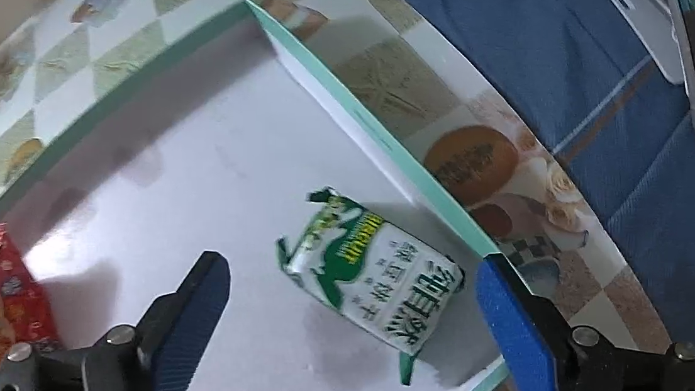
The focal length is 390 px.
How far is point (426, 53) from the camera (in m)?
0.220
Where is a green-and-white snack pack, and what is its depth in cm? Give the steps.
Location: (374, 286)
Edges: (340, 315), (396, 226)
Size in pixels = √((396 - 340)² + (315 - 226)²) = 105 px
Real size ≈ 4.1 cm
Distance = focal length · real size / size in pixels = 390 · 4.1 / 105 = 15.2 cm
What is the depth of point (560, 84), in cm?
20.3
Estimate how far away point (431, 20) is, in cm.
23.1
